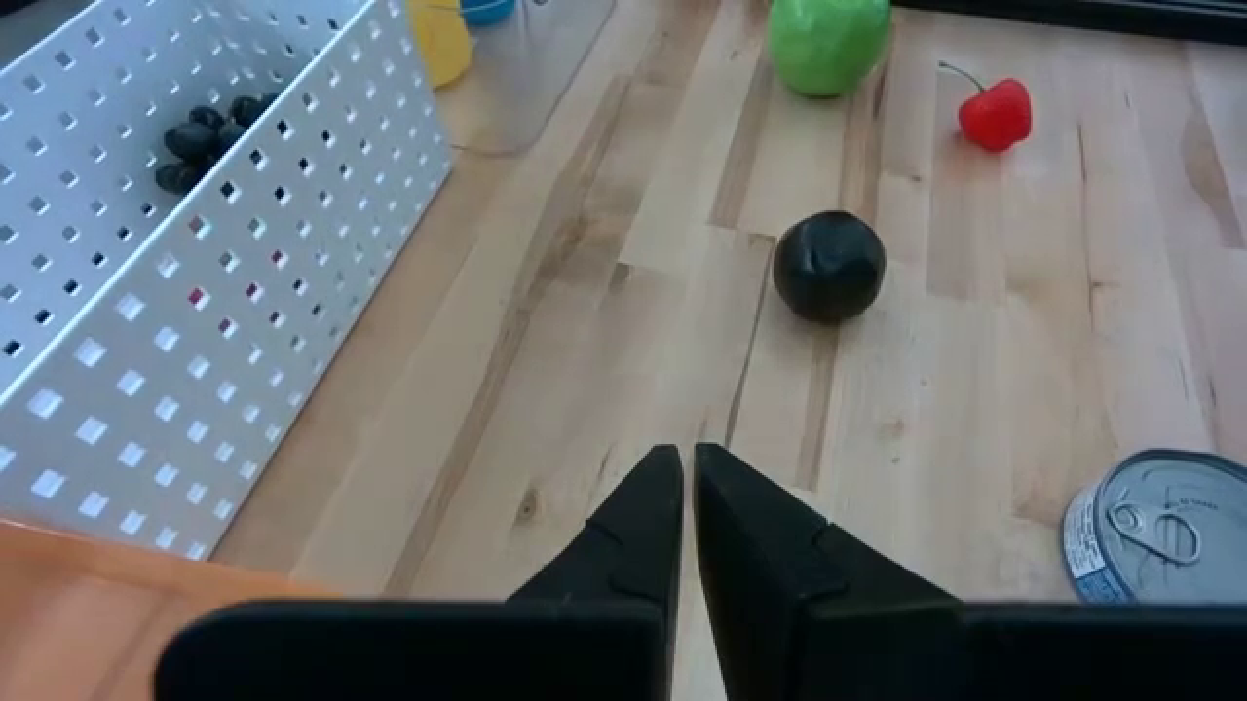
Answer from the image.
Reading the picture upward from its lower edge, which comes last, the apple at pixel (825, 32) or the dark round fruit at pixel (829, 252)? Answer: the apple
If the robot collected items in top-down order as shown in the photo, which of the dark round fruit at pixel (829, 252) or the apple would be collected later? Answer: the dark round fruit
